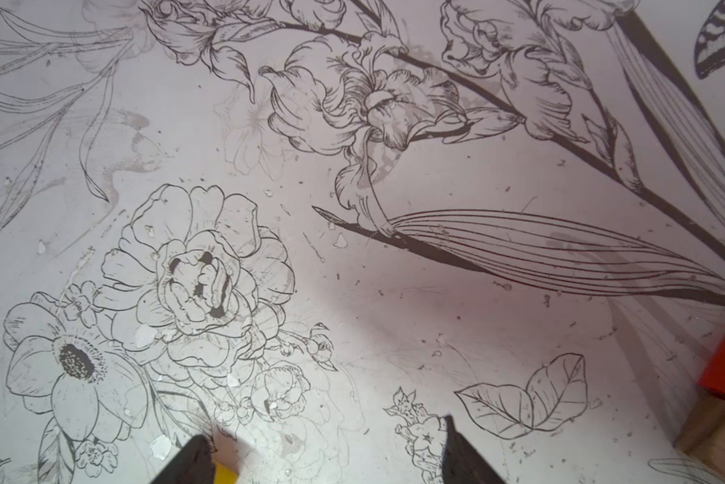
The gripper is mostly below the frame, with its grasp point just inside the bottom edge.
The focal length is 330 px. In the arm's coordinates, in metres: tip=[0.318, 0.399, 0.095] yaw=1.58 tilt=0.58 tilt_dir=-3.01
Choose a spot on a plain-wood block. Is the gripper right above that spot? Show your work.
Plain-wood block: at (710, 440)
Where the gripper would land: (340, 386)
Offset right in the image ≈ 0.169 m
Offset up in the image ≈ -0.017 m
Image right, in the arm's axes = (cos(yaw), sin(yaw)) = (cos(1.58), sin(1.58)) = (-0.009, 1.000)
Image up, in the arm's axes = (-sin(yaw), cos(yaw)) = (-1.000, -0.009)
Move = offset right × image right + offset up × image up = 0.169 × (-0.009, 1.000) + (-0.017) × (-1.000, -0.009) = (0.015, 0.169) m
Goal = tip + move = (0.318, 0.399) + (0.015, 0.169) = (0.333, 0.568) m
Distance to move = √(0.015² + 0.169²) = 0.170 m
Lined up (within 0.02 m)? 0.170 ≥ 0.02, so no
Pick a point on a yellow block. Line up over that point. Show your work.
Yellow block: at (227, 477)
Where the gripper would land: (340, 386)
Offset right in the image ≈ -0.058 m
Offset up in the image ≈ -0.043 m
Image right, in the arm's axes = (cos(yaw), sin(yaw)) = (cos(1.58), sin(1.58)) = (-0.009, 1.000)
Image up, in the arm's axes = (-sin(yaw), cos(yaw)) = (-1.000, -0.009)
Move = offset right × image right + offset up × image up = -0.058 × (-0.009, 1.000) + (-0.043) × (-1.000, -0.009) = (0.044, -0.058) m
Goal = tip + move = (0.318, 0.399) + (0.044, -0.058) = (0.362, 0.341) m
Distance to move = √(0.044² + (-0.058)²) = 0.073 m
Already lined up (within 0.02 m)? 0.073 ≥ 0.02, so no
